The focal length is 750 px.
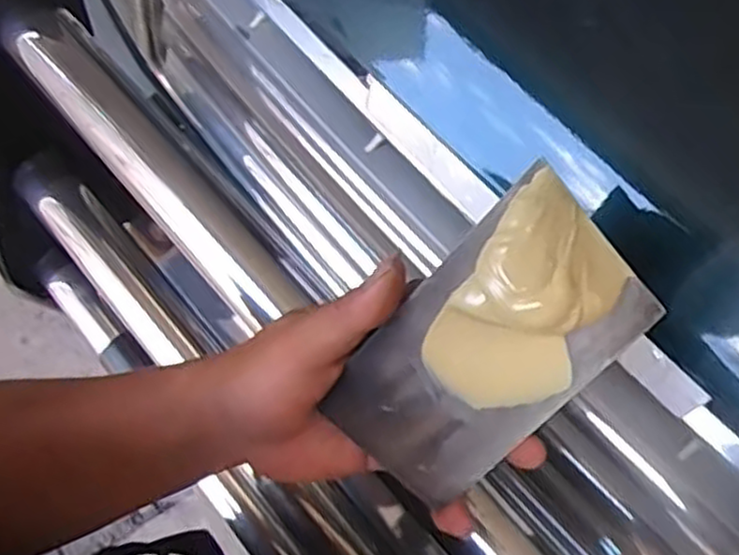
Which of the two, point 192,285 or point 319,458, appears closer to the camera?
point 319,458

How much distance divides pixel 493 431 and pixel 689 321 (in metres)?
0.103

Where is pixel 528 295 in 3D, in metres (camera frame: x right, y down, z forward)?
(0.058, 0.007, 0.271)

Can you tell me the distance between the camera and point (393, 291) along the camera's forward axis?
29.2 centimetres

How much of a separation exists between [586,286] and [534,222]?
0.030 m

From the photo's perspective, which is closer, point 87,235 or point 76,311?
point 87,235

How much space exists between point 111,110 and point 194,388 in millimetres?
379

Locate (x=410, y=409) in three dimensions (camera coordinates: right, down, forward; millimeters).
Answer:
(17, 55, 314)

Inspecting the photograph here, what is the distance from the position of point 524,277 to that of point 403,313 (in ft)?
0.186

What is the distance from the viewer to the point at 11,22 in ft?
1.727

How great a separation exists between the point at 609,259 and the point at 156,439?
21.7cm

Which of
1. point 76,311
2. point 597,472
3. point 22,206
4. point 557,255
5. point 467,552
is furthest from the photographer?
point 76,311

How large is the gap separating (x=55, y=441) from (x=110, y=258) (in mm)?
401

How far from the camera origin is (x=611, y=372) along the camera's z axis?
1.452ft

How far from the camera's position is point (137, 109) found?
0.648 m

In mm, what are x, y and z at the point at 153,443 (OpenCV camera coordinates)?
(-101, 78, 348)

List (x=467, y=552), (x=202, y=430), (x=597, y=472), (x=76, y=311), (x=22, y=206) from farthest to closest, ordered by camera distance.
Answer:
(x=76, y=311)
(x=22, y=206)
(x=597, y=472)
(x=467, y=552)
(x=202, y=430)

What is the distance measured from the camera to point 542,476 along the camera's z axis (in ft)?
1.461

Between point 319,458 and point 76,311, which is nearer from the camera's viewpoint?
point 319,458

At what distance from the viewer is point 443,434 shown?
312mm

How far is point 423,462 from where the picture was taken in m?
0.318

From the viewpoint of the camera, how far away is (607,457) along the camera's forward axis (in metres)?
0.450

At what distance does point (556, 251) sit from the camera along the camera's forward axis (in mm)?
270
